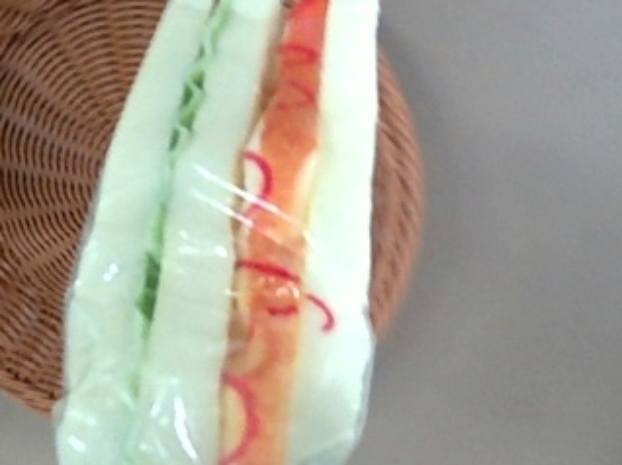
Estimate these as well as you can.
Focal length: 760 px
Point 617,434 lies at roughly forty-eight centimetres from the camera.
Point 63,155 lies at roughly forty-three centimetres from the camera.
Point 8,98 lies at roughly forty-two centimetres from the camera.
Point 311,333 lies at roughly twelve centimetres from the camera.
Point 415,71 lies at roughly forty-one centimetres from the camera.
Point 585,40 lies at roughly forty centimetres from the camera.
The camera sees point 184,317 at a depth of eleven centimetres.
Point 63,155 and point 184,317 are thirty-five centimetres apart.
